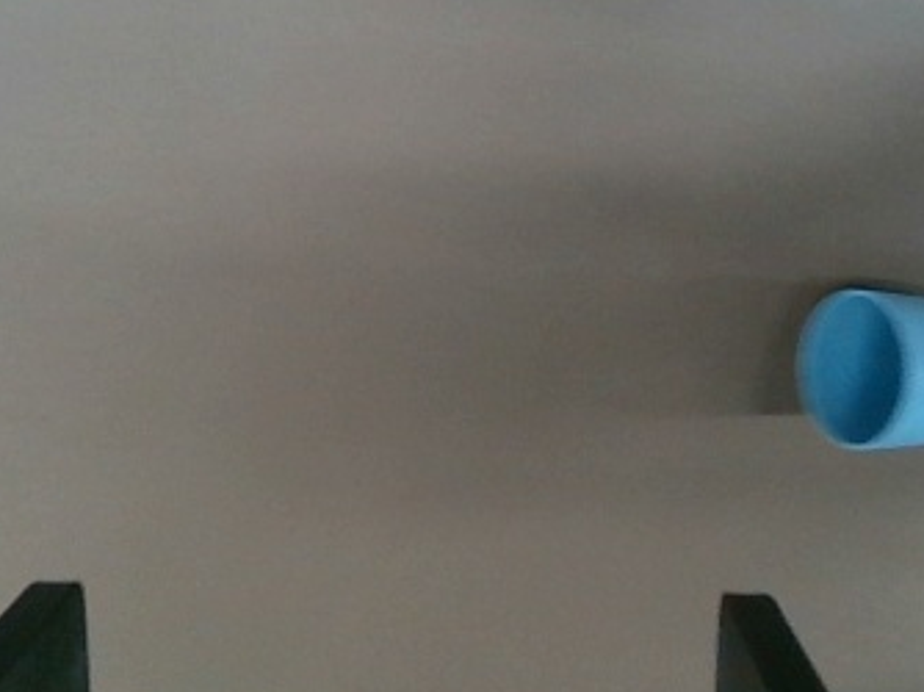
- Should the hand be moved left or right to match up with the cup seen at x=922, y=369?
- Right for the cup seen at x=922, y=369.
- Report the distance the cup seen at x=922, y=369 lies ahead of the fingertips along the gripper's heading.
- 32.0 cm.
